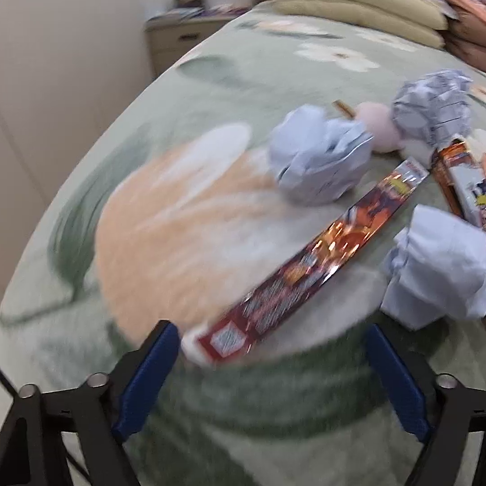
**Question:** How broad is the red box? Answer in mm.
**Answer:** 17 millimetres

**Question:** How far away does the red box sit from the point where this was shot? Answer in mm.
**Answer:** 118 millimetres

